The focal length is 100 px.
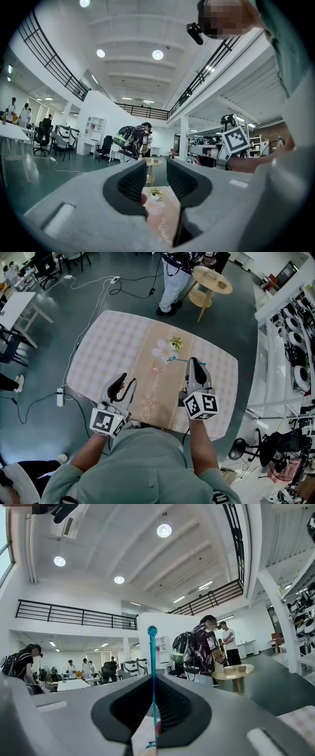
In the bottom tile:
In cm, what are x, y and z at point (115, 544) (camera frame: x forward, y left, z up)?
(340.3, 194.7, 397.6)

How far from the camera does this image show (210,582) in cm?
669.0

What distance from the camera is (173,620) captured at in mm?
4062

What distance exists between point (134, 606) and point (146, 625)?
133.53 inches

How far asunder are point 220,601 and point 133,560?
5165 millimetres

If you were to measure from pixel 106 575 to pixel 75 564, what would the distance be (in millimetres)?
1892

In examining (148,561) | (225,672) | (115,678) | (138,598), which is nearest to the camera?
(225,672)

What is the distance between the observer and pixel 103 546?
327.0 cm

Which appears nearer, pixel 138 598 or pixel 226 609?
pixel 226 609

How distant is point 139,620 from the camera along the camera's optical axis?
5.560 meters

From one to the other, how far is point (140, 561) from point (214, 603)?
15.332 feet

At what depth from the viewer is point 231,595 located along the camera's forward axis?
152.82 inches

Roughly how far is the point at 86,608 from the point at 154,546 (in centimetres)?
467.8

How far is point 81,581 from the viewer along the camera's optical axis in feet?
13.367

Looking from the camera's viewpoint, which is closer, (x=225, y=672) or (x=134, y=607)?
(x=225, y=672)

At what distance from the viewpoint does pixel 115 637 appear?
182.93 inches

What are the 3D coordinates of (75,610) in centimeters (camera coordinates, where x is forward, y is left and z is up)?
(366.8, 378.9, 88.1)

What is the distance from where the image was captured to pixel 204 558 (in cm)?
480.7

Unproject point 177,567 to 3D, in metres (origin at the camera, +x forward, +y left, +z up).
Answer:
(5.408, -1.305, 3.981)

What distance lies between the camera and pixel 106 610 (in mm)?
4857

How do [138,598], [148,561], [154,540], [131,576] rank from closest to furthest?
1. [154,540]
2. [148,561]
3. [131,576]
4. [138,598]

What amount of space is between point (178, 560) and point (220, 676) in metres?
6.158

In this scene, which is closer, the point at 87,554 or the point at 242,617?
the point at 87,554
